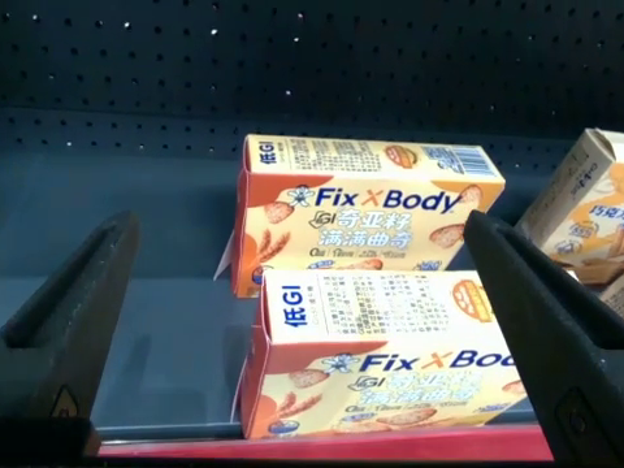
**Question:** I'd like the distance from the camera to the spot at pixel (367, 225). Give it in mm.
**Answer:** Around 289 mm.

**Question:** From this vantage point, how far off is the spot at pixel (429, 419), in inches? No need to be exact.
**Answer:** Around 11 in.

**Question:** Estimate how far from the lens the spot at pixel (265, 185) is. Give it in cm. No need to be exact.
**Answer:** Around 25 cm.

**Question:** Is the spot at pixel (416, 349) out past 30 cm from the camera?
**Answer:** No.

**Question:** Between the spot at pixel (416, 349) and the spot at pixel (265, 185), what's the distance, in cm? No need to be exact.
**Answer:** Around 12 cm.

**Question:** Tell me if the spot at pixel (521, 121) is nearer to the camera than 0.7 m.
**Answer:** Yes.

